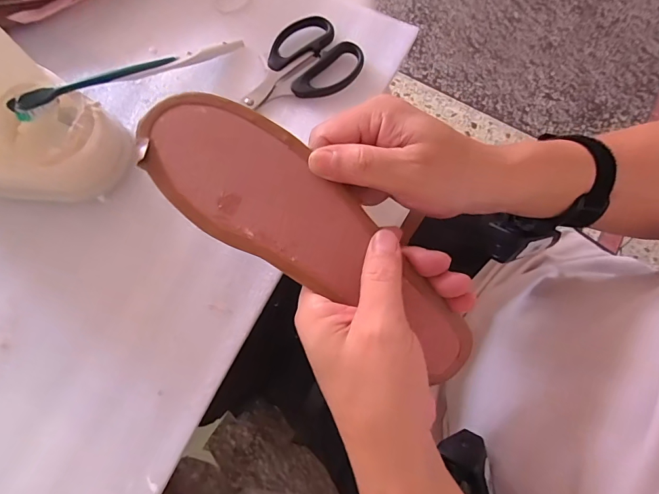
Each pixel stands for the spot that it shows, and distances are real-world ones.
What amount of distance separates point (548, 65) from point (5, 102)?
1356 millimetres

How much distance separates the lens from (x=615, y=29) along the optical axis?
4.076 feet

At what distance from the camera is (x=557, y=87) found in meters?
1.18

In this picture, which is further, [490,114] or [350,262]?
[490,114]

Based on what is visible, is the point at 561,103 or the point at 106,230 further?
the point at 561,103

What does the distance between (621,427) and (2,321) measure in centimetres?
42.1

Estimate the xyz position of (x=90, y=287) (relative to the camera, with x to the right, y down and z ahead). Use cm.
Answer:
(-17.4, 2.9, 29.0)

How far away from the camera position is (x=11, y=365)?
27.7cm

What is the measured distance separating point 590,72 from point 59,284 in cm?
144.1

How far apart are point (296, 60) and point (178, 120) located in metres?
0.15

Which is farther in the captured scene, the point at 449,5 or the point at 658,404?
the point at 449,5

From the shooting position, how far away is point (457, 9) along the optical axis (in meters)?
1.26

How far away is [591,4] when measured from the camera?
1.26m

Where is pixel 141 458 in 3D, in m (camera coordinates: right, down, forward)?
(-0.123, 0.138, 0.264)

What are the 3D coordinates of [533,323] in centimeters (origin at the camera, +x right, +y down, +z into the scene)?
(16.3, 6.1, 32.7)

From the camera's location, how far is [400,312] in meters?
0.21

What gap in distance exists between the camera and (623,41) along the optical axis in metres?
1.23

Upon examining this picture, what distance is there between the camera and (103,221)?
30.3 cm

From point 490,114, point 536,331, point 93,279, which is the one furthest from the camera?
point 490,114

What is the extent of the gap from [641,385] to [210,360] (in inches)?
11.15

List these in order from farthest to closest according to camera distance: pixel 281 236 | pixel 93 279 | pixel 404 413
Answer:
pixel 93 279 > pixel 281 236 > pixel 404 413

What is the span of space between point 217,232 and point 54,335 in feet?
0.51

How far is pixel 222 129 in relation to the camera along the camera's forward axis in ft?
0.80
